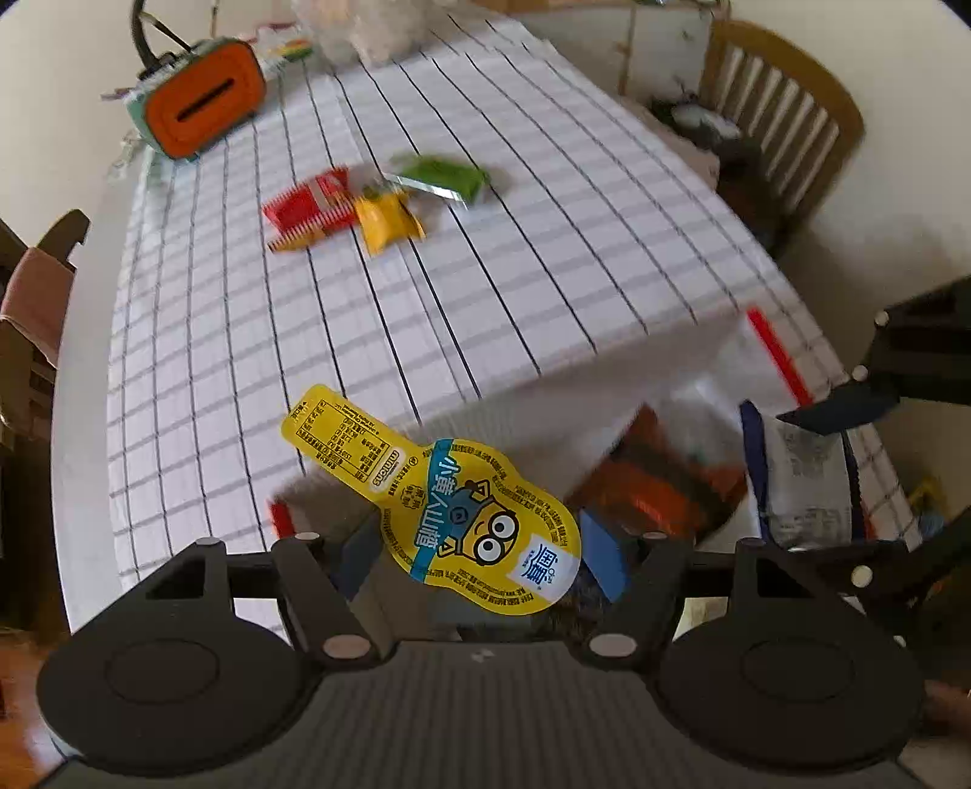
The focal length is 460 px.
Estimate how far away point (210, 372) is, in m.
0.35
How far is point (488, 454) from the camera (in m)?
0.15
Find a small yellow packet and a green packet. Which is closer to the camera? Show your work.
Small yellow packet: at (463, 524), depth ≈ 14.7 cm
Green packet: at (446, 179), depth ≈ 39.4 cm
Compare the depths: 14.7 < 39.4
Closer to the camera: small yellow packet
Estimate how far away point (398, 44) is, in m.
0.52
